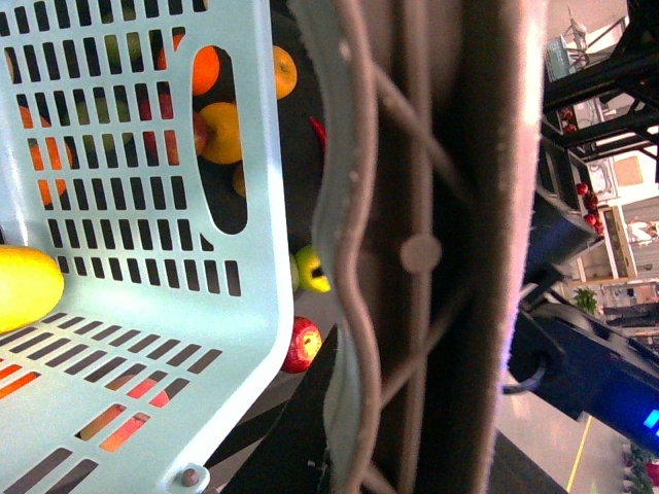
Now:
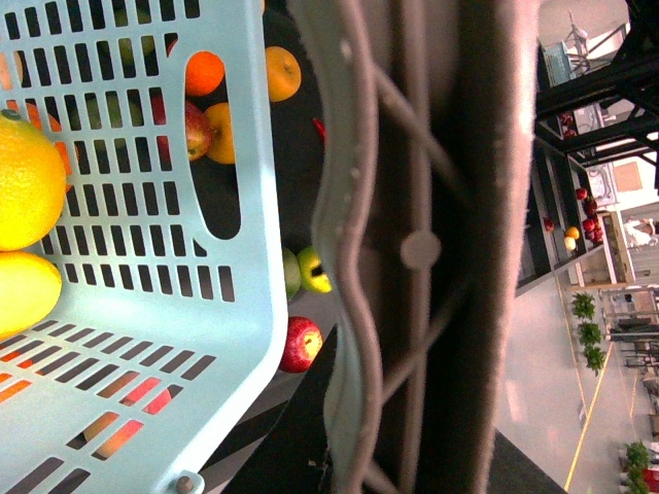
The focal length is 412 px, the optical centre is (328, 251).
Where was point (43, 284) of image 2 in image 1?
[44, 288]
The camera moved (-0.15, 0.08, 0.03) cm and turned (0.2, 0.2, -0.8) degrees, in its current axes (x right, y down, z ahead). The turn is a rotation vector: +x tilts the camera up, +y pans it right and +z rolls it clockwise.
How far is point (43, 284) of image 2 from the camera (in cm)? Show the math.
Same point in image 1: (44, 288)
Lens distortion: small
Corrected for the turn = (44, 288) rotated by (-0.2, -0.2, 0.8) degrees = (41, 286)
Shift in x = 41 - 43 = -2 px, too small to triangulate
Depth by eye ≈ 26.6 cm
